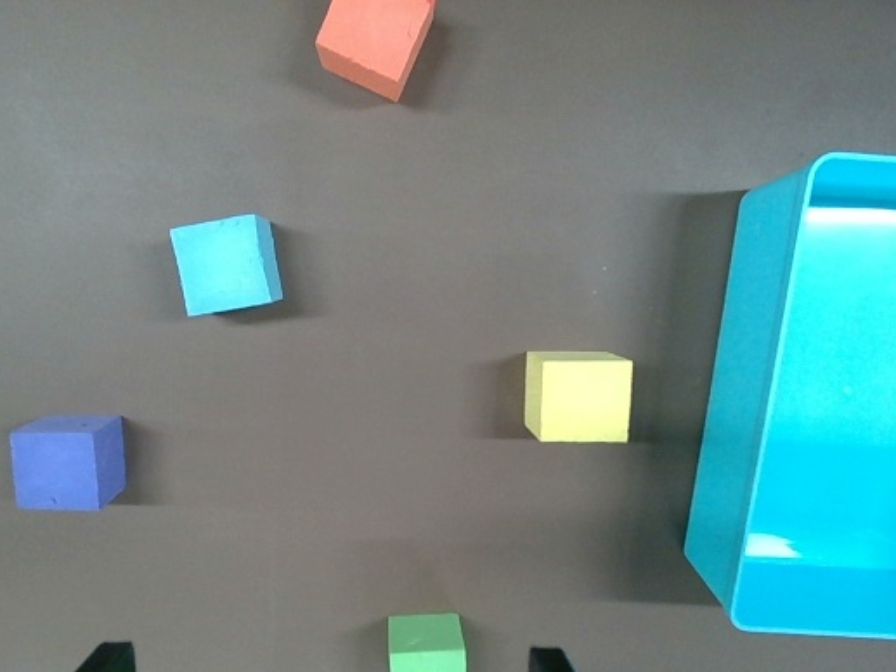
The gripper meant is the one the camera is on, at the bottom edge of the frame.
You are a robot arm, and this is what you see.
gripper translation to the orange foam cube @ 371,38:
0.7 centimeters right, 27.5 centimeters up, 30.7 centimeters forward.
